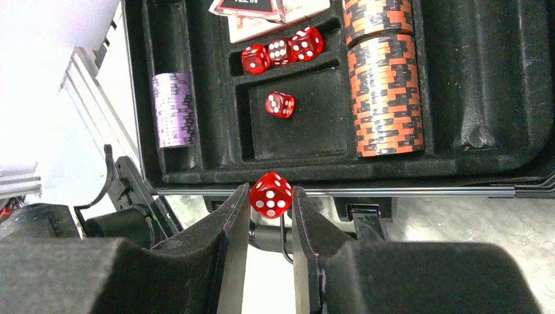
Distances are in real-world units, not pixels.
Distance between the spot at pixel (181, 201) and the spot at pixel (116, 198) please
around 11.8 cm
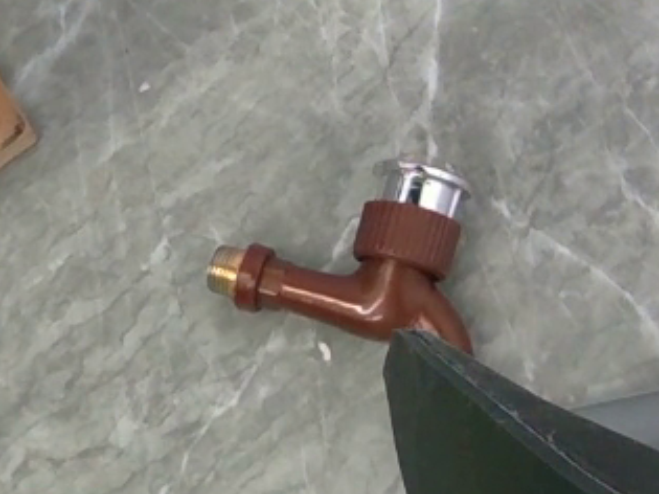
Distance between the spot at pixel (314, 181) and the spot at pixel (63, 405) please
around 14.4 cm
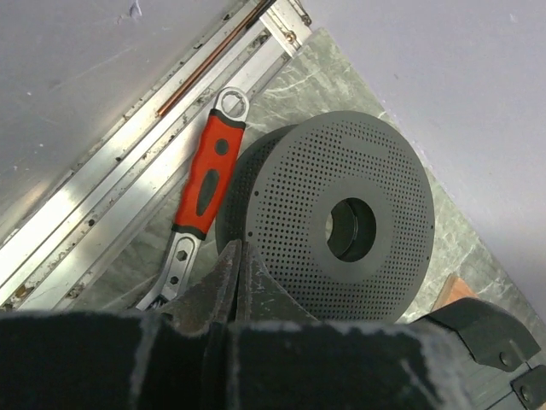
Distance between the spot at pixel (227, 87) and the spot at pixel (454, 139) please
around 25.0 cm
